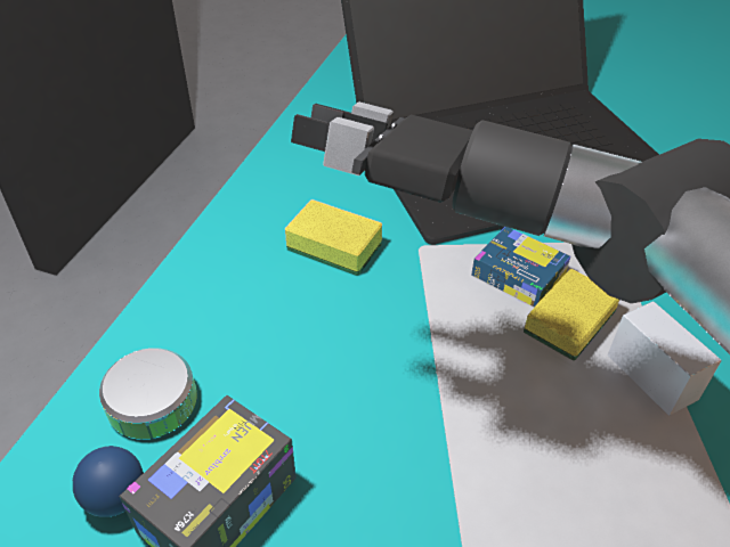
Taking depth into account, the can @ (x=148, y=393) and the box @ (x=663, y=358) are 465 mm apart.
Taking depth into account, the point at (x=252, y=229) and the sponge @ (x=334, y=237) are 119 mm apart.
Taking depth into account, the point at (x=566, y=71) and the point at (x=340, y=215) are 459 mm apart.
Taking depth into account, the point at (x=116, y=398) and the point at (x=329, y=58) are 719 mm apart.
